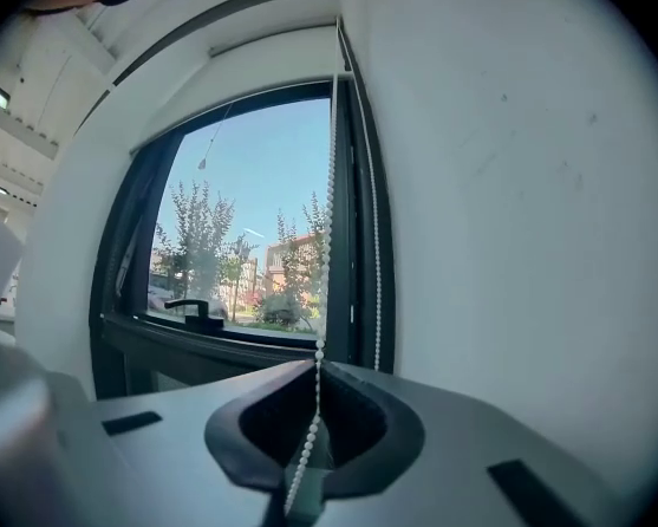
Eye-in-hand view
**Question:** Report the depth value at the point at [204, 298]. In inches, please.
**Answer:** 14.7 in

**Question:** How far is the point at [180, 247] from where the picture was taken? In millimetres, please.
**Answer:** 403 mm

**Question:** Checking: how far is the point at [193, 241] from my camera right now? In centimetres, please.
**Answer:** 39.9 cm

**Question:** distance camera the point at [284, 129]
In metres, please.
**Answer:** 0.416 m

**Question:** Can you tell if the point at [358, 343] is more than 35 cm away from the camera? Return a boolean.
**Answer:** False

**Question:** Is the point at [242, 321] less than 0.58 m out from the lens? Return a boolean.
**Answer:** True

